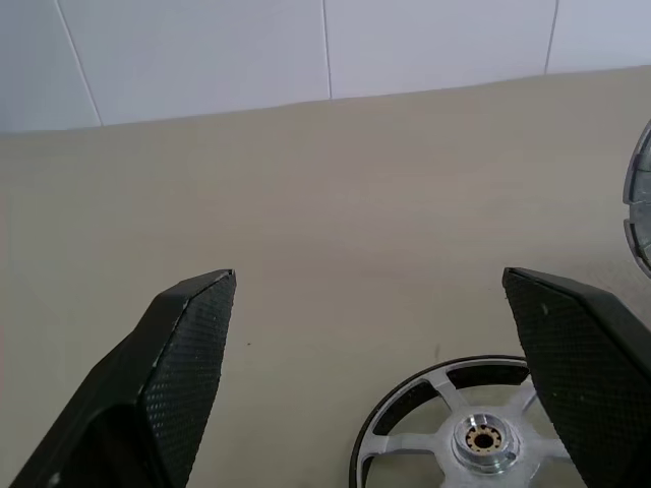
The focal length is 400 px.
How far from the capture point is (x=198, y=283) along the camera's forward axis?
85 millimetres

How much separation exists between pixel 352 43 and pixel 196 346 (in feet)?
1.96

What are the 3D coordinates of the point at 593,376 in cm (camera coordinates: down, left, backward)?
(2.2, -4.5, -6.8)

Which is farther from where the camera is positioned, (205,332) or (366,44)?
(366,44)

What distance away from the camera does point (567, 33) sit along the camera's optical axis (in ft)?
1.91

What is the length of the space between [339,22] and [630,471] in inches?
24.36

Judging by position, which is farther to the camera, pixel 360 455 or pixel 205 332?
pixel 360 455

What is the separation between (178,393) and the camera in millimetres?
67

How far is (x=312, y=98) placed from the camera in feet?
2.01

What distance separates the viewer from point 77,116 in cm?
63.8

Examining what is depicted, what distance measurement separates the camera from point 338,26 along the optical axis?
568 mm

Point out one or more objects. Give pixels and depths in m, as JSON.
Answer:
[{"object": "rotor", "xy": [478, 432], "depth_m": 0.124}]

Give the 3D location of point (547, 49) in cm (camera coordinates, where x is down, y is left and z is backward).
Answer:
(-29.8, -32.9, -59.1)

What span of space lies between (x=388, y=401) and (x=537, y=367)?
0.250ft

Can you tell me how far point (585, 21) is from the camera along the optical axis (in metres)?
0.58

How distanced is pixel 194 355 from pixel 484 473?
0.306 ft

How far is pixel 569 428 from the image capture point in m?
0.07

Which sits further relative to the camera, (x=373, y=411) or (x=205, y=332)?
(x=373, y=411)
